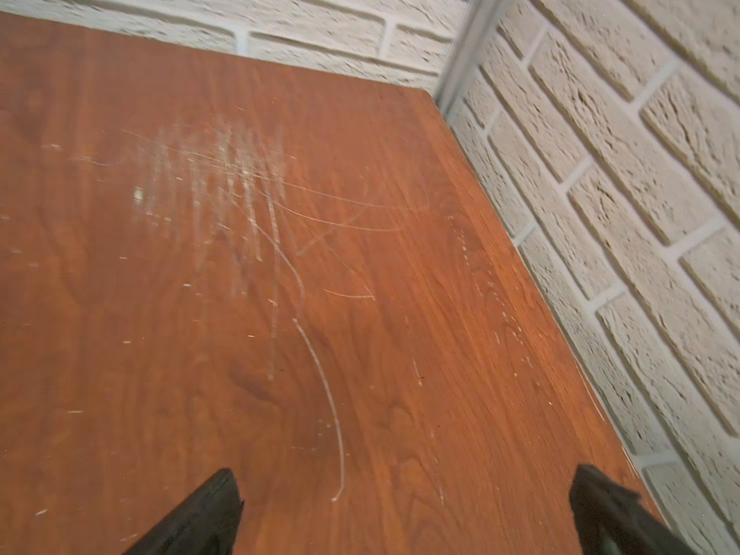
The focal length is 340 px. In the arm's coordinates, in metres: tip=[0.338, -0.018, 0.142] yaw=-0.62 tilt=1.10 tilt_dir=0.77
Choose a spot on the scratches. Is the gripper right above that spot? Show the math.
Scratches: pixel (215, 177)
Spot straight below the gripper: (332, 517)
Offset right in the picture ~ -0.132 m
Offset up in the picture ~ 0.229 m
Picture right, in the arm's axes = (cos(yaw), sin(yaw)) = (cos(-0.62), sin(-0.62)) = (0.814, -0.581)
Picture up, in the arm's axes = (-sin(yaw), cos(yaw)) = (0.581, 0.814)
Move = offset right * picture right + offset up * picture up = -0.132 * (0.814, -0.581) + 0.229 * (0.581, 0.814) = (0.026, 0.263) m
Target = tip + move = (0.338, -0.018) + (0.026, 0.263) = (0.364, 0.245) m
Distance to move = sqrt(0.026**2 + 0.263**2) = 0.264 m
Lined up (within 0.02 m)? 0.264 >= 0.02, so no
